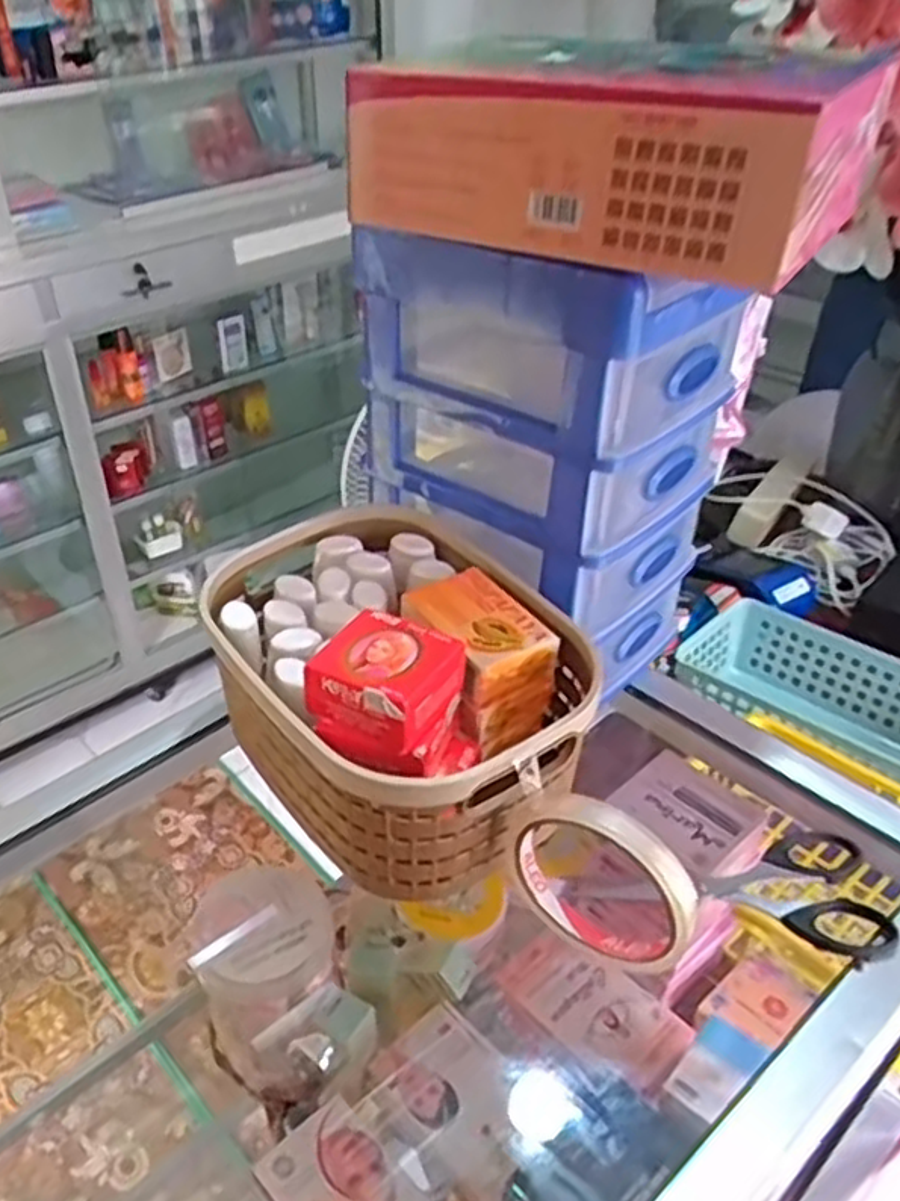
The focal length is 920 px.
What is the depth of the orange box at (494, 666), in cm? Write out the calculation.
Edges: (450, 575), (536, 732)
Physical span ≈ 9.8 cm
Span in the image = sqrt((536 - 450)^2 + (732 - 575)^2) = 179 px
Distance = focal length * physical span / span in the image = 920 * 9.8 / 179 = 50.4 cm
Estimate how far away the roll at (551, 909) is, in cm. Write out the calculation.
Edges: (515, 826), (693, 935)
Physical span ≈ 9.5 cm
Span in the image = sqrt((693 - 515)^2 + (935 - 826)^2) = 209 px
Distance = focal length * physical span / span in the image = 920 * 9.5 / 209 = 41.8 cm
